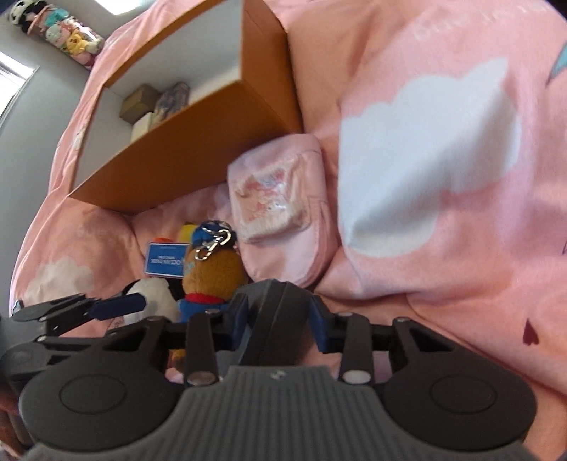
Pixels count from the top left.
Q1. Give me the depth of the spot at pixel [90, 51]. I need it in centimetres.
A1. 122.3 cm

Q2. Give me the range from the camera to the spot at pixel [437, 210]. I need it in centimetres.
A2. 11.4 cm

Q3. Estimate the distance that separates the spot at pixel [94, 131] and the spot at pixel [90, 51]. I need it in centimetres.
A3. 194.5 cm

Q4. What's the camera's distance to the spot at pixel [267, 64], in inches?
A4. 7.3 in

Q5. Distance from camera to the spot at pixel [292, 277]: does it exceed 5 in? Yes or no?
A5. yes

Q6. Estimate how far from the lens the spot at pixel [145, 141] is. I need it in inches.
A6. 7.5 in

